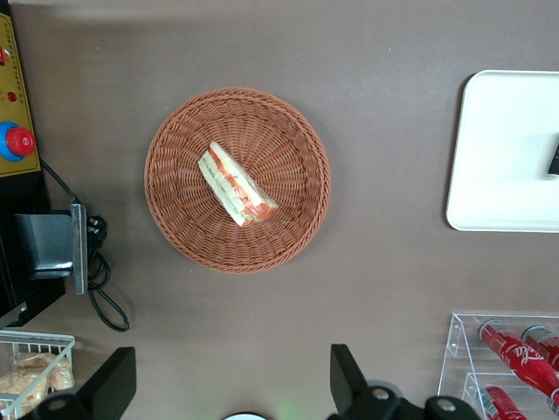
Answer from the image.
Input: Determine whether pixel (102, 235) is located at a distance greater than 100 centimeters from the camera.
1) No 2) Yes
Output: 1) No
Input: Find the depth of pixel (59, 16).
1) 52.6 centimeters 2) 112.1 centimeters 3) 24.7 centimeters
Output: 1) 52.6 centimeters
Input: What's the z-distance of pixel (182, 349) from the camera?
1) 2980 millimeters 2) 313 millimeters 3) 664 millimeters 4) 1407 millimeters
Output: 3) 664 millimeters
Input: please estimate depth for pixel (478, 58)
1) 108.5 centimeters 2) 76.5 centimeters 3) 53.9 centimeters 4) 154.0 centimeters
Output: 3) 53.9 centimeters
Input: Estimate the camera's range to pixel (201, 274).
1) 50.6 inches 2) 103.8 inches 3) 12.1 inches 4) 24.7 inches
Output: 4) 24.7 inches
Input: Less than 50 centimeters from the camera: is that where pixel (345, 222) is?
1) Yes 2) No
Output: 2) No
